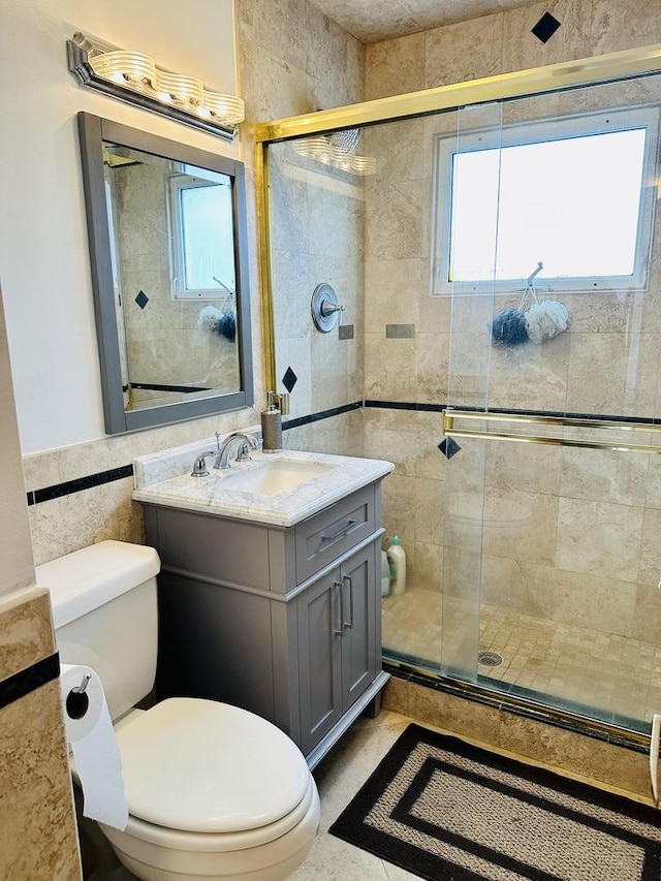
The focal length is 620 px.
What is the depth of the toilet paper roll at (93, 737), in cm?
76.4
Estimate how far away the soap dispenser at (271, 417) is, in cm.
231.8
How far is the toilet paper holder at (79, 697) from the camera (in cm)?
73.7
